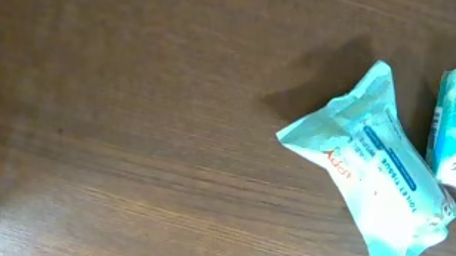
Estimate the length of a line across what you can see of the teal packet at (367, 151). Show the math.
True size ≈ 11.5 cm
Edge pixels: (331, 100), (434, 245)
Apparent size = sqrt((434 - 331)^2 + (245 - 100)^2) = 178 px
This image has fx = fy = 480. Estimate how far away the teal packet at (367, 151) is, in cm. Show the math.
Distance = focal length * true size / apparent size = 480 * 11.5 / 178 = 31.0 cm
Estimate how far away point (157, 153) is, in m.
0.349
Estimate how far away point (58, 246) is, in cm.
35.9
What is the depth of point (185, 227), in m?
0.354
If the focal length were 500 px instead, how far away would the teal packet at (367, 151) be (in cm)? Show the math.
Distance = focal length * true size / apparent size = 500 * 11.5 / 178 = 32.3 cm
